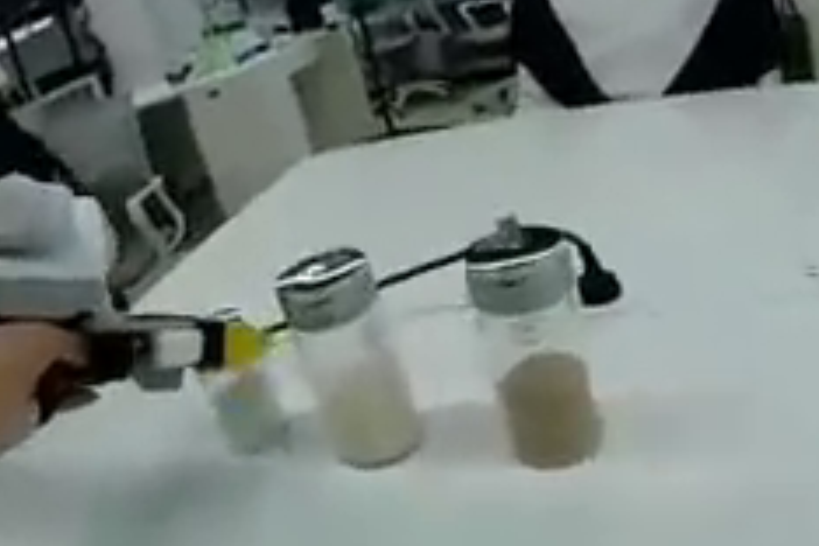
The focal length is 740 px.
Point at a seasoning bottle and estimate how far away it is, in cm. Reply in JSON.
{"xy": [330, 295], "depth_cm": 38.7}
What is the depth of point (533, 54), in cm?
117.8
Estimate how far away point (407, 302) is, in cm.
62.2
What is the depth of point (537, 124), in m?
1.02
